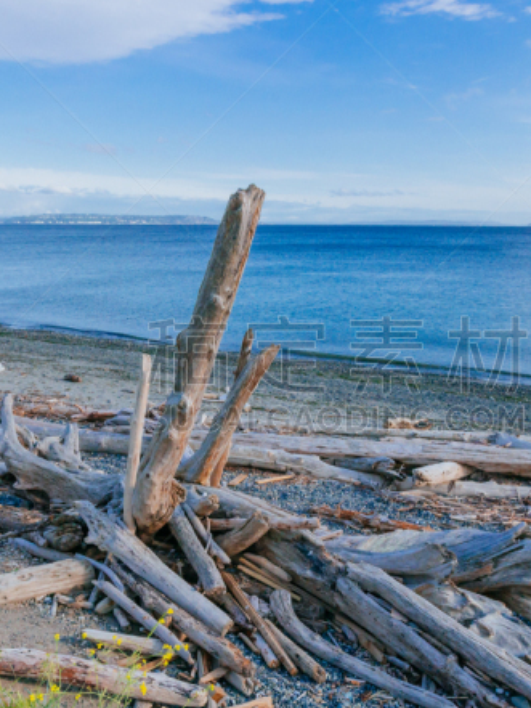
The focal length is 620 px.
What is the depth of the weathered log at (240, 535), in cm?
439.5
